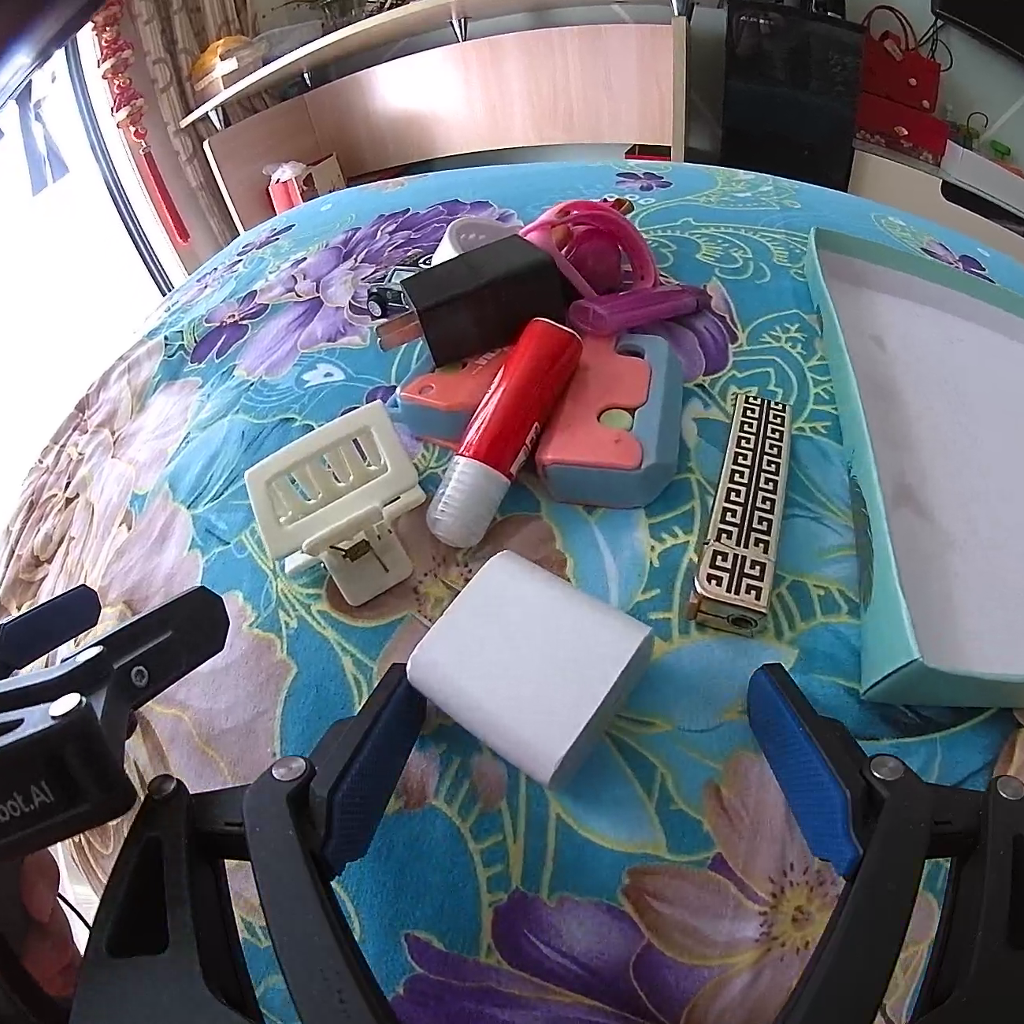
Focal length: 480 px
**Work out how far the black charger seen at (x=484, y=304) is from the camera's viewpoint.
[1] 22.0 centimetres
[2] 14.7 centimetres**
2

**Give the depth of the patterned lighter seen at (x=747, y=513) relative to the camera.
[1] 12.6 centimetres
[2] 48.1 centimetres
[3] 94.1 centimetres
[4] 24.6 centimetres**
1

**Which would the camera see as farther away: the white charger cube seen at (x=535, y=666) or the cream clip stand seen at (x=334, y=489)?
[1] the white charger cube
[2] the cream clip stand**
2

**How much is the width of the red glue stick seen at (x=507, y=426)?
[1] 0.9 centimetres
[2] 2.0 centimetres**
2

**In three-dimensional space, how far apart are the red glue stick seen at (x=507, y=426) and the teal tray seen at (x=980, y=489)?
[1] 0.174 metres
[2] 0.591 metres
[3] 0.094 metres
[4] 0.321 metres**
1

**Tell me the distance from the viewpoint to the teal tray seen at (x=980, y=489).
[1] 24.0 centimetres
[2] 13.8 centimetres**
2

